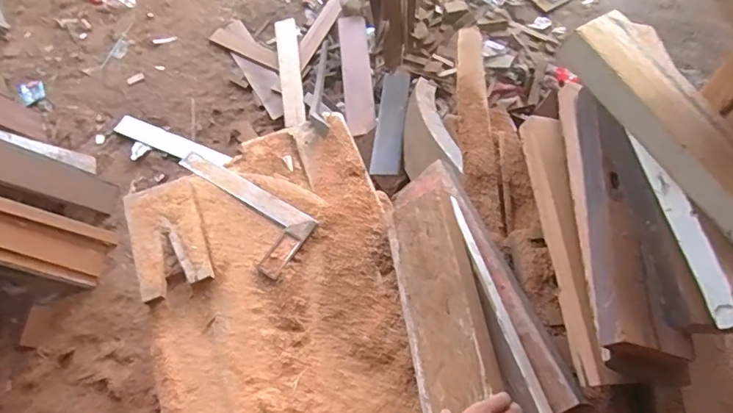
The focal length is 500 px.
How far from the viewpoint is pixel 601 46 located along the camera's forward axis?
59.7 cm

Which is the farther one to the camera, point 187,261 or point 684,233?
point 187,261

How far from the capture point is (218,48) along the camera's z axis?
1.825 m

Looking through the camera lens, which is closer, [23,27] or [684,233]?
[684,233]

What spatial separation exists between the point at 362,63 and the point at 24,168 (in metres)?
1.097

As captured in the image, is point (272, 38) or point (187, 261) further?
point (272, 38)

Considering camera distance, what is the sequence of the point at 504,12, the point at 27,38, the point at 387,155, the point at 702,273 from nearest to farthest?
1. the point at 702,273
2. the point at 387,155
3. the point at 504,12
4. the point at 27,38

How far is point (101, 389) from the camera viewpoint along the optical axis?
136.9 centimetres

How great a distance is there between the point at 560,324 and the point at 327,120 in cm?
54.4

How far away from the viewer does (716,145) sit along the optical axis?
592mm

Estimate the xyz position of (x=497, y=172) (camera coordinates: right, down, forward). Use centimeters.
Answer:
(24.0, -6.3, 90.6)

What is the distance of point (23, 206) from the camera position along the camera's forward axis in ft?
4.686

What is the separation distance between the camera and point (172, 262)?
32.94 inches

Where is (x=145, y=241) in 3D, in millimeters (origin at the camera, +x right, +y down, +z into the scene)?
(-368, 58, 825)

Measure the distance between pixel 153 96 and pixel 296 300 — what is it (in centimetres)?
127.4

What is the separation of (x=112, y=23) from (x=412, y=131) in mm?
1353

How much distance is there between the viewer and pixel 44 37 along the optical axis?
6.630 feet

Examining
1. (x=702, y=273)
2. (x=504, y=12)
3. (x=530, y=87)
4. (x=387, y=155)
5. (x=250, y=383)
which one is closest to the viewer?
(x=702, y=273)

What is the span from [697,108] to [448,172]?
394mm

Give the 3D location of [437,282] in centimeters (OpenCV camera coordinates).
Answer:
(10.3, 11.1, 72.1)

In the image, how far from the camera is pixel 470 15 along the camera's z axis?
1693mm

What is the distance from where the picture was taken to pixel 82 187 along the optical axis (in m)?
1.596

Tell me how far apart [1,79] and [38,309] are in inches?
40.09
